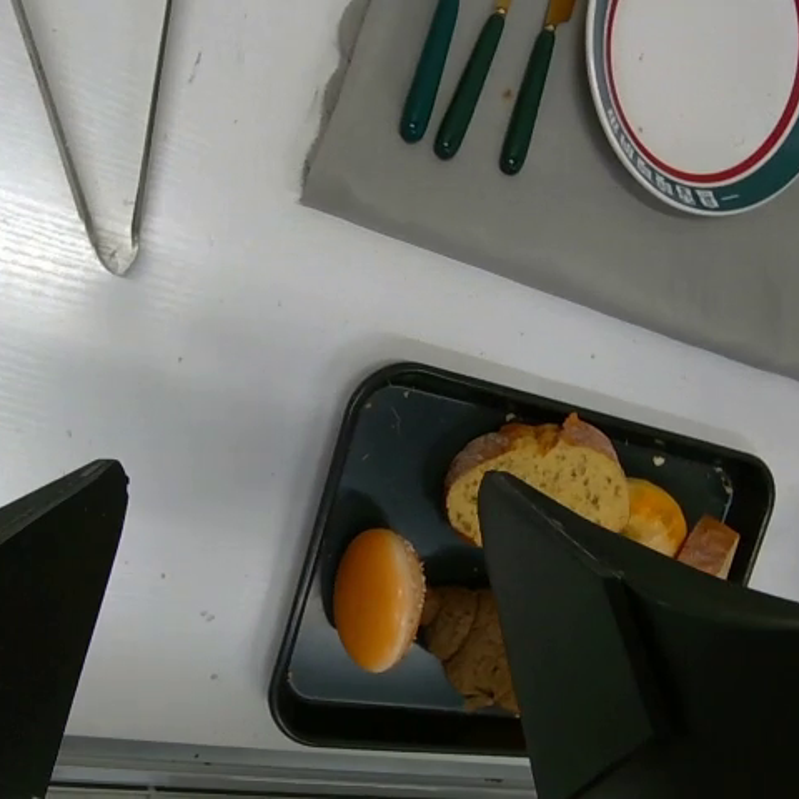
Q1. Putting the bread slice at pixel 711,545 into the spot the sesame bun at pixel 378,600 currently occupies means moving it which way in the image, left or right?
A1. left

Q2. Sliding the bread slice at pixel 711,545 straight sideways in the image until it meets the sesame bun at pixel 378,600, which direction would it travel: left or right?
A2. left

